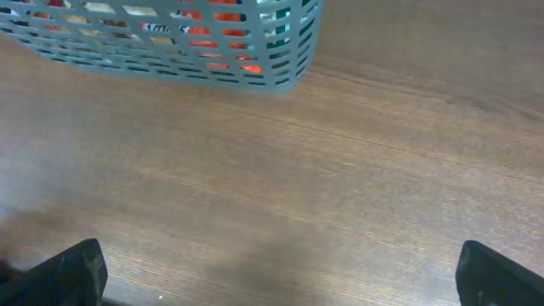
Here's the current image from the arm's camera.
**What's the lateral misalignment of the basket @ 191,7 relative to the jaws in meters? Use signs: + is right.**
-0.07

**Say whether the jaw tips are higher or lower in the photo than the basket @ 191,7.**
lower

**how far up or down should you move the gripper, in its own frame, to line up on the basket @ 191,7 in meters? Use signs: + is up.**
0.04

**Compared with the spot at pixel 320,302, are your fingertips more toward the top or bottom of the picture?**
top

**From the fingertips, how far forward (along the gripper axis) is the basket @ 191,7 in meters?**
0.20

